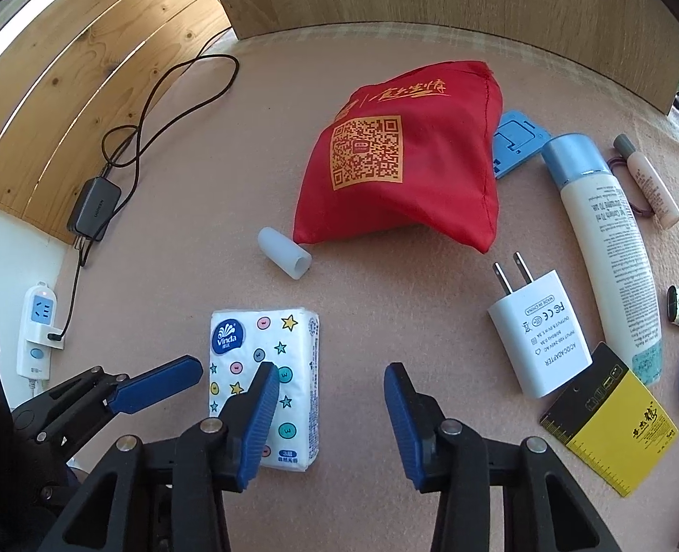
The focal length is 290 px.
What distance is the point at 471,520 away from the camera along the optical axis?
40mm

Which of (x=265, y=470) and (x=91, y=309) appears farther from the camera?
(x=91, y=309)

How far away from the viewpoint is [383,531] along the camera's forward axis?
0.106 m

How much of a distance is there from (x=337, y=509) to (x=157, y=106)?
475 millimetres

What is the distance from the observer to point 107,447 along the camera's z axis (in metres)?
0.169

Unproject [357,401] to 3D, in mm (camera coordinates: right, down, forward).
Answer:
(9, 60, 132)

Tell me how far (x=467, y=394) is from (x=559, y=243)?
0.094 m

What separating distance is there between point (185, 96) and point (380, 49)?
241 mm

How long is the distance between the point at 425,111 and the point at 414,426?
0.121 meters

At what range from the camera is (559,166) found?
0.118 metres

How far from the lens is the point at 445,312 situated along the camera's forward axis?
13.4 centimetres

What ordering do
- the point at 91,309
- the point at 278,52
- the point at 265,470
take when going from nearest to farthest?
the point at 265,470 → the point at 91,309 → the point at 278,52

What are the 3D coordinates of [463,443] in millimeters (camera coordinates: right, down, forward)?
(34, 45, 66)

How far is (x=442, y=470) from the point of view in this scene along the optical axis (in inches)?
2.42

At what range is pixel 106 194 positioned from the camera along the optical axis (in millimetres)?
238

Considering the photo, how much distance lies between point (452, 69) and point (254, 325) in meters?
0.162

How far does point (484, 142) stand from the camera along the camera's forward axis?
11.2cm

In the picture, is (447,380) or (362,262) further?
(362,262)

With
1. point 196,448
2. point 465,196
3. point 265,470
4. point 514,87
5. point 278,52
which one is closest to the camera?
point 196,448

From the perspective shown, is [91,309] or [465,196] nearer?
[465,196]

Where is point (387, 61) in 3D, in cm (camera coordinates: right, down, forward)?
(4.2, -18.5, 20.2)

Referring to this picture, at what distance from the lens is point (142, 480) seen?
0.169 ft
